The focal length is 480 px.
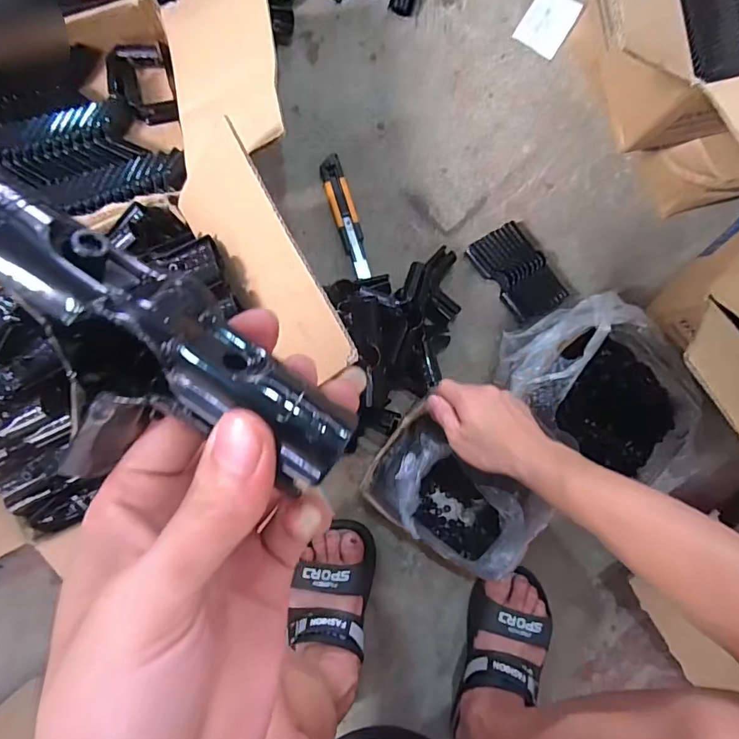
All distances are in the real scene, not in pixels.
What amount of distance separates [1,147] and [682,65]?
0.759 meters

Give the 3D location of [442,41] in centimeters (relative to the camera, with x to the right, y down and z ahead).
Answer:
(10.5, -47.6, 73.2)

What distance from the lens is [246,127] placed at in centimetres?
49.4

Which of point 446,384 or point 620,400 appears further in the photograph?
point 620,400

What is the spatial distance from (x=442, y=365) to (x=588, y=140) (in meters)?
0.389

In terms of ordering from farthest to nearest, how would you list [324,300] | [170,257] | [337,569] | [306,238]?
[306,238]
[337,569]
[170,257]
[324,300]

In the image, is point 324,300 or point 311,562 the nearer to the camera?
point 324,300

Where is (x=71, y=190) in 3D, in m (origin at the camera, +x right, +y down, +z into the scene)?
(-0.371, -0.222, 0.605)

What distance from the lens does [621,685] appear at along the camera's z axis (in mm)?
663

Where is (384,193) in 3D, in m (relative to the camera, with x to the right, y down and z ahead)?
(0.021, -0.250, 0.705)

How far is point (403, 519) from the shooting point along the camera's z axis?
54.1 centimetres

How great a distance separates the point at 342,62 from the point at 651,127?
431 millimetres

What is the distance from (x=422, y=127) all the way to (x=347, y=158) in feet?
0.390

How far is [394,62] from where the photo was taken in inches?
28.68

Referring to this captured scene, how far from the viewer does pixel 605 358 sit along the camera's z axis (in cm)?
63.9

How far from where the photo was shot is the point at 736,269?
0.599m

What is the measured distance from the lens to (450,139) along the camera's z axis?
2.366 feet

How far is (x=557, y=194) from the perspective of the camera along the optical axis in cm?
71.7

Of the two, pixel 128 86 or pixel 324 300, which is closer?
pixel 324 300

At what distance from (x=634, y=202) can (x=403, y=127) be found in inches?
13.70

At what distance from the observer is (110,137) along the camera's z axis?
0.632 meters

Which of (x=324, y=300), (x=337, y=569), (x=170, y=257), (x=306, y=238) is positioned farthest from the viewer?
(x=306, y=238)

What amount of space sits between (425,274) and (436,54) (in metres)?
0.369
